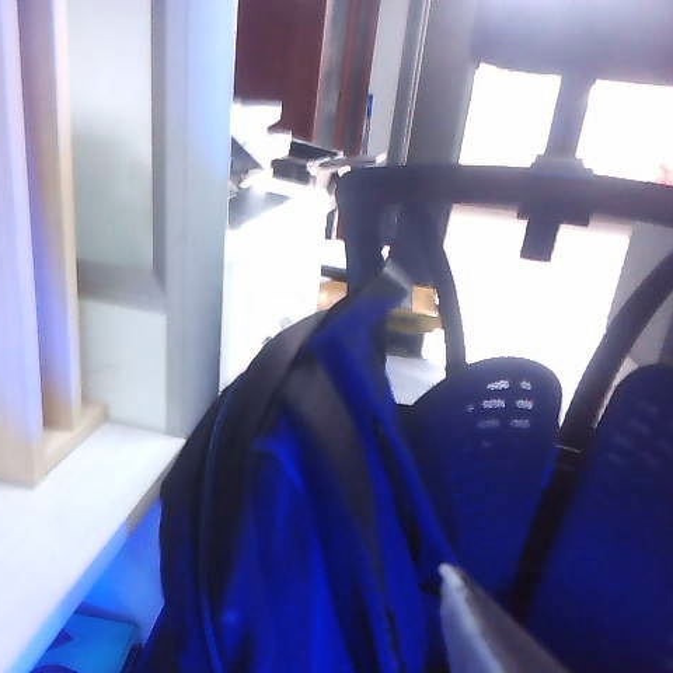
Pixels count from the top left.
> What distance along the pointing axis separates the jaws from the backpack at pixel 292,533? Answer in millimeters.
209mm
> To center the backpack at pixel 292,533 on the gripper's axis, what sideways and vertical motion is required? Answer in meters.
0.025m to the right; 0.204m down
